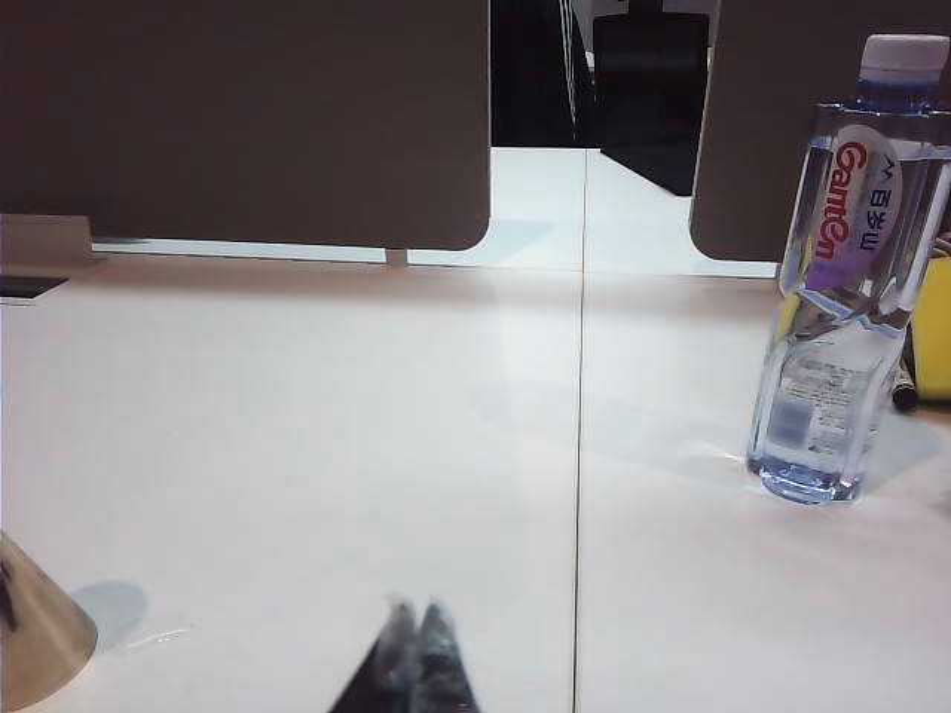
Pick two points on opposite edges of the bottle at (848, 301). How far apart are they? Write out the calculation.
Physical size ≈ 23.3 cm
Opposite edges: (804, 502), (908, 35)
Size in pixels = √((908 − 804)² + (502 − 35)²) = 478 px
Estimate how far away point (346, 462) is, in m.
0.406
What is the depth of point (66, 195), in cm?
72.1
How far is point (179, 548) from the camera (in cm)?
34.1
